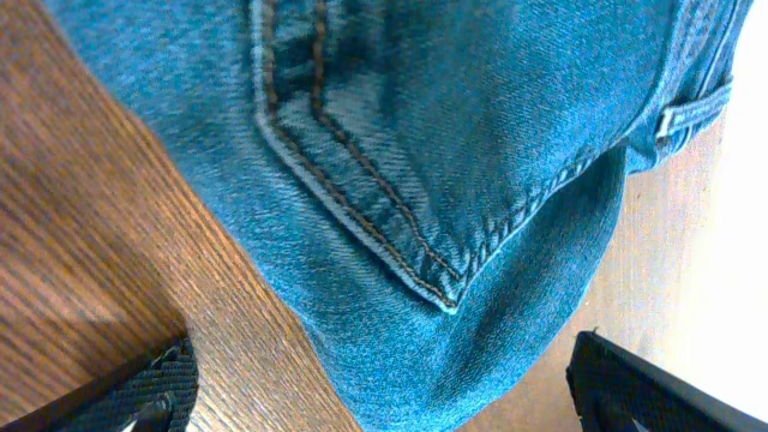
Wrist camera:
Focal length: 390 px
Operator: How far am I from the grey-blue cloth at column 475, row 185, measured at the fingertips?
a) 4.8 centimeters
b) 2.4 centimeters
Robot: a) 4.8 centimeters
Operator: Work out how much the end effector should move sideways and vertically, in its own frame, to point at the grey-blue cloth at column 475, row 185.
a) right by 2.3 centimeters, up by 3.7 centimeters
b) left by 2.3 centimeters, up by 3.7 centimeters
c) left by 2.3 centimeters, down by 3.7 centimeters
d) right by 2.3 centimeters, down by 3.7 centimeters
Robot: a) right by 2.3 centimeters, up by 3.7 centimeters
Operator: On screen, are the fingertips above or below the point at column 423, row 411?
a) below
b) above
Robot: b) above
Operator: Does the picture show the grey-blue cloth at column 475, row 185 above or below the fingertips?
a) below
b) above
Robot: b) above
